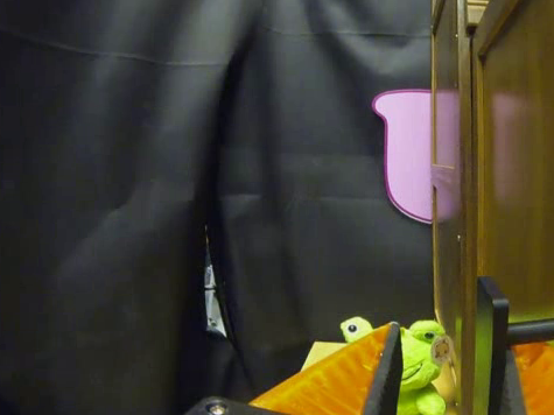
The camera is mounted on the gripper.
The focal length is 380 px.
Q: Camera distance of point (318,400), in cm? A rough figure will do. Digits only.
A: 10
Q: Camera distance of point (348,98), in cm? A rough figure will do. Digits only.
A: 56
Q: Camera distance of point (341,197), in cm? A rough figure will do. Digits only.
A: 59
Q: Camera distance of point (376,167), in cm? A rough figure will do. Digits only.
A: 56
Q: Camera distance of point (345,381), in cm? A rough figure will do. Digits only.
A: 11
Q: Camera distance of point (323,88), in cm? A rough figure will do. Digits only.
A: 57
